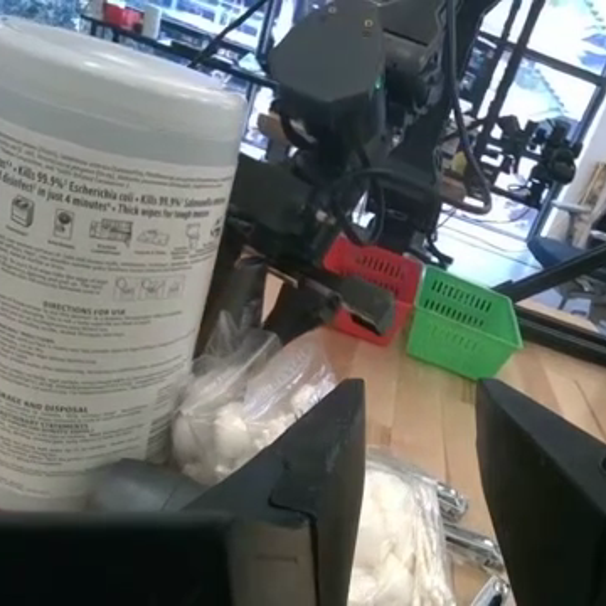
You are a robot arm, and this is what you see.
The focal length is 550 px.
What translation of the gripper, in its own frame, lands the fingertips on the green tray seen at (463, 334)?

0.071m right, then 0.149m down, then 0.394m forward

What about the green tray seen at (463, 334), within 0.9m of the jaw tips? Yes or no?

yes

